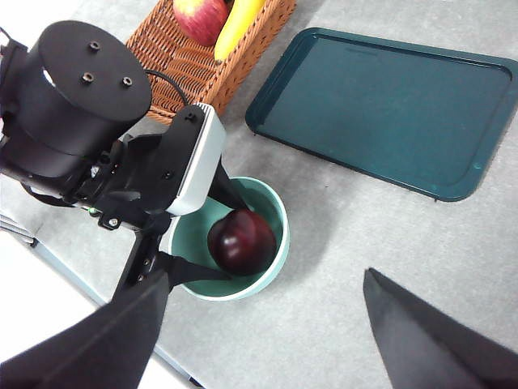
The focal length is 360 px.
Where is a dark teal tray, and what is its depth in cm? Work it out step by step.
Location: (380, 106)
Opposite edges: (279, 59), (501, 139)
Size in the image = √((501 − 279)² + (139 − 59)²) = 236 px
Physical size ≈ 27.2 cm
Distance from the camera = focal length × physical size / size in the image = 360 × 27.2 / 236 = 41.5 cm
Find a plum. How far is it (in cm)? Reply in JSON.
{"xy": [242, 241], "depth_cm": 30.3}
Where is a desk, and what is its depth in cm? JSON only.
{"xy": [347, 244], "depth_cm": 34.8}
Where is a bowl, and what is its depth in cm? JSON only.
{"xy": [191, 237], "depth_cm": 34.1}
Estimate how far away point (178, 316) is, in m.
0.379
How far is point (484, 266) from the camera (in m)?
0.300
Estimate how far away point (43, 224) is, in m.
0.510
